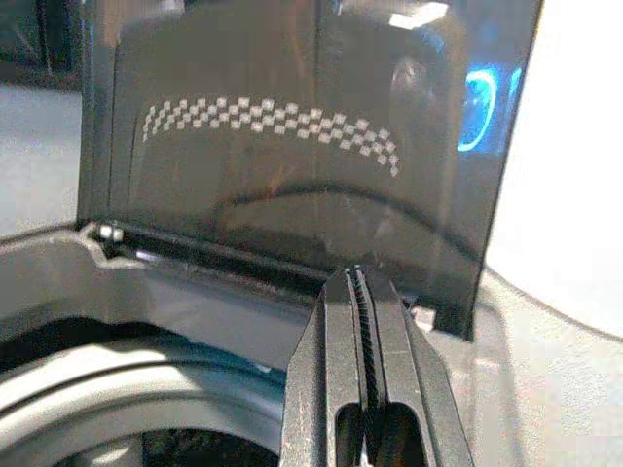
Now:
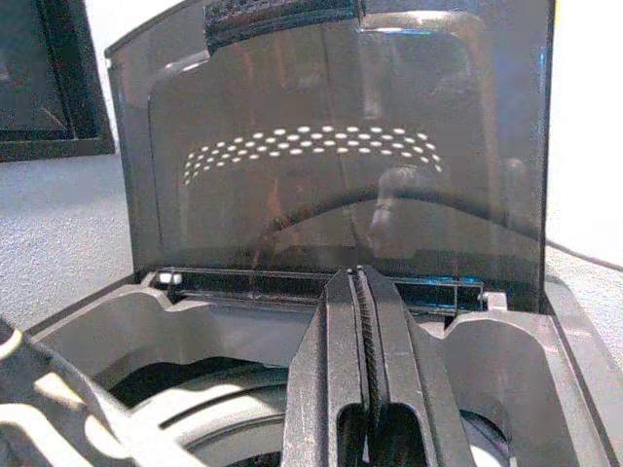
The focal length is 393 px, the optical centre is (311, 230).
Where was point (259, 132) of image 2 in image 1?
[224, 98]
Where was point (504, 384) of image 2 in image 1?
hidden
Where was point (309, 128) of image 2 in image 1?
[274, 103]
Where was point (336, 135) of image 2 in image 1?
[300, 115]
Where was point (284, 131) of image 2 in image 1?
[250, 102]
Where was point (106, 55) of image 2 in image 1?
out of view
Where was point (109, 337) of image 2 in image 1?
[32, 280]
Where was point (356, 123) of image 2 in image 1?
[323, 107]
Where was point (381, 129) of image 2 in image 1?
[345, 118]
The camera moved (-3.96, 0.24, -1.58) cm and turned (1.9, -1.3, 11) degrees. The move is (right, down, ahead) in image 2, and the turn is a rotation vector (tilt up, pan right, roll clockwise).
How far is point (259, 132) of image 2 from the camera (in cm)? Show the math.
Same point in image 1: (224, 98)
Lens distortion: small
With the camera's turn undone = (224, 98) rotated by (-1.9, 1.3, -11) degrees = (212, 131)
Disparity in x = 212 - 259 = -47 px
Pixels from centre = 212 - 311 = -99 px
Depth = (focal length * move right - pixels from centre * move ahead) / disparity = (393 * (-3.96) - (-99) * (-1.58)) / (-47) = (-1556.28 - 156.42) / (-47) = -1712.7 / (-47) = 36.4 cm
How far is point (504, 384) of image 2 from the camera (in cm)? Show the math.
Same point in image 1: hidden, so can't triangulate
Estimated depth ≈ 26.8 cm
